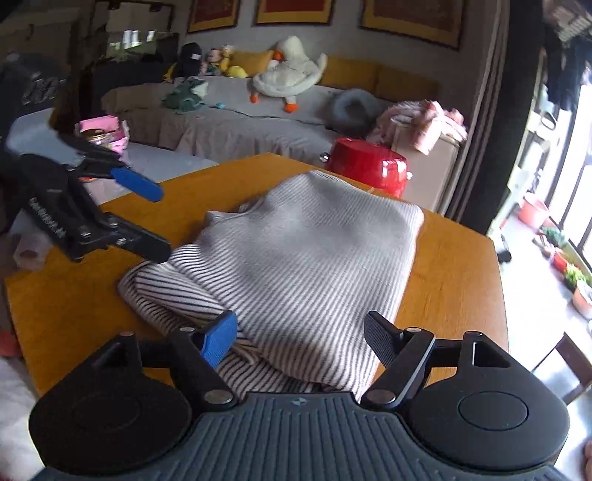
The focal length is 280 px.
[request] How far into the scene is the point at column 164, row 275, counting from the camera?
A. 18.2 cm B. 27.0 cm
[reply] A
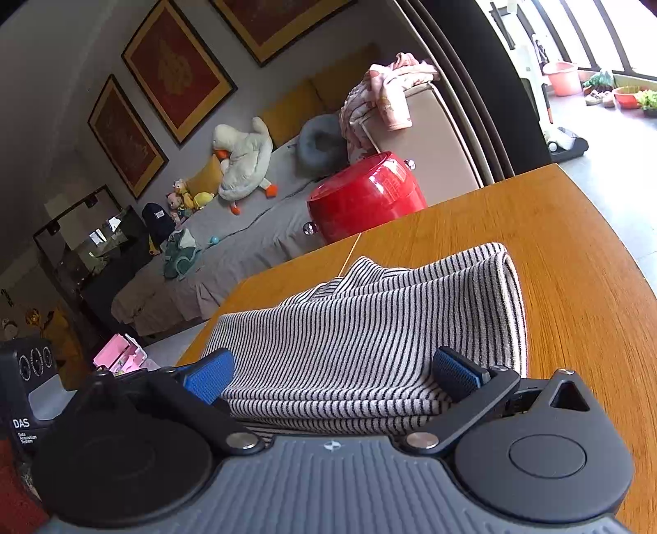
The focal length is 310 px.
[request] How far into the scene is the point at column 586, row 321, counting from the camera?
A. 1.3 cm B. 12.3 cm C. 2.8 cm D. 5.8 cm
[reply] B
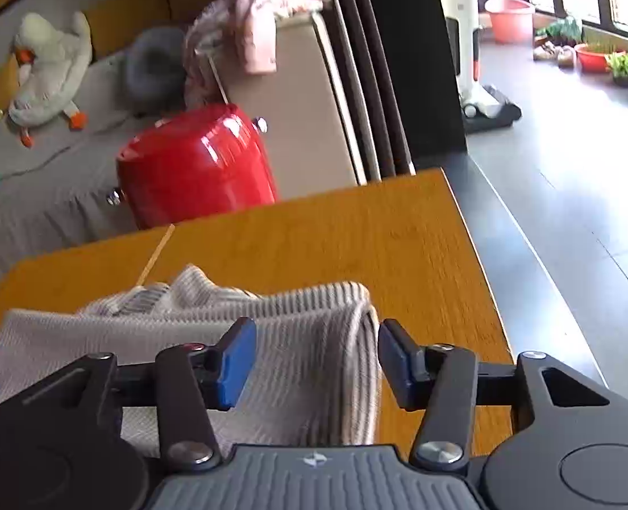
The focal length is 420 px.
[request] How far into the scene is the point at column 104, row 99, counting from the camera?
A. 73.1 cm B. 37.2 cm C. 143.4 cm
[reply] C
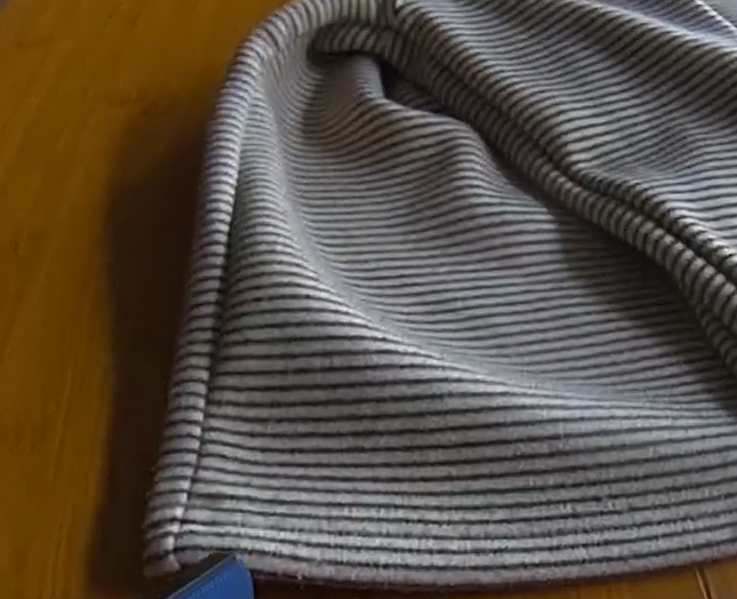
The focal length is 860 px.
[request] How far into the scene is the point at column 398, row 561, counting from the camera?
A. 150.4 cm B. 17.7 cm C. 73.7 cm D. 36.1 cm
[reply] B
